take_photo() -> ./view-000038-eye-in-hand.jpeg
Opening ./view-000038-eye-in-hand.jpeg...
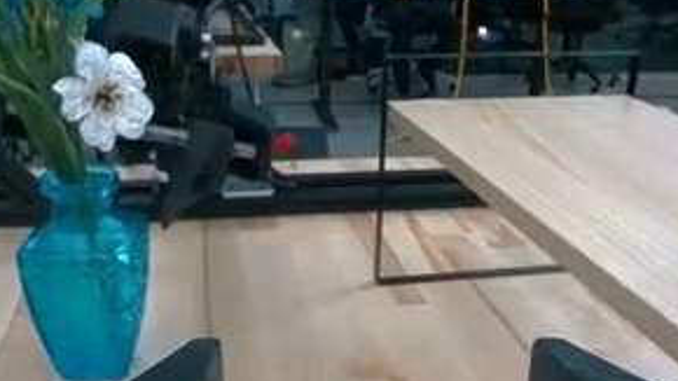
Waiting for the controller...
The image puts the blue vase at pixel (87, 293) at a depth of 43 centimeters.
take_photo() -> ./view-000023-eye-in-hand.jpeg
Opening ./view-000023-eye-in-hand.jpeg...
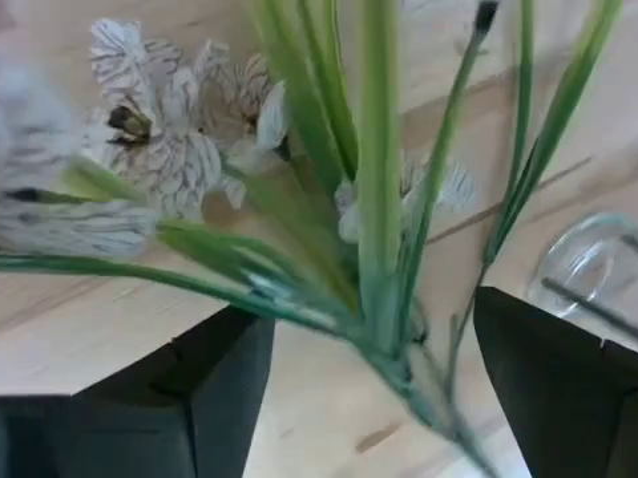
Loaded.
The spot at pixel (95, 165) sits 9 centimeters from the camera.
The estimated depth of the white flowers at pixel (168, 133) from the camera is 10 centimeters.
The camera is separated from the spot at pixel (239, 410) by 8 centimeters.
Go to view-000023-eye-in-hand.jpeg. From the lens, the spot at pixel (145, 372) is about 7 centimeters away.
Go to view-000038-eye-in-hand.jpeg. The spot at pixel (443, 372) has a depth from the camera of 48 centimeters.
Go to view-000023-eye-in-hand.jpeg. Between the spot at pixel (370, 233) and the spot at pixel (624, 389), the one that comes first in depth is the spot at pixel (624, 389).
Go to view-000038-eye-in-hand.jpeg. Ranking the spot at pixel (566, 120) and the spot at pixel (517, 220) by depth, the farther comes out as the spot at pixel (566, 120).
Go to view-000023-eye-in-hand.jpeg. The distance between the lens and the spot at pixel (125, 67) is 9 centimeters.
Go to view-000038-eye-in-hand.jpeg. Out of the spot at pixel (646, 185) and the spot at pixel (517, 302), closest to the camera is the spot at pixel (646, 185).
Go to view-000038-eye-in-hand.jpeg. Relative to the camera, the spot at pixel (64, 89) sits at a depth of 37 centimeters.
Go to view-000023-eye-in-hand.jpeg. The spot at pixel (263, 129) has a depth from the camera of 10 centimeters.
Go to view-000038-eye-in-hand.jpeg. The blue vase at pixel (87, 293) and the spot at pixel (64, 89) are 12 centimeters apart.
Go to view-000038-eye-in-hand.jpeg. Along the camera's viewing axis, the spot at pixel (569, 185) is 38 centimeters out.
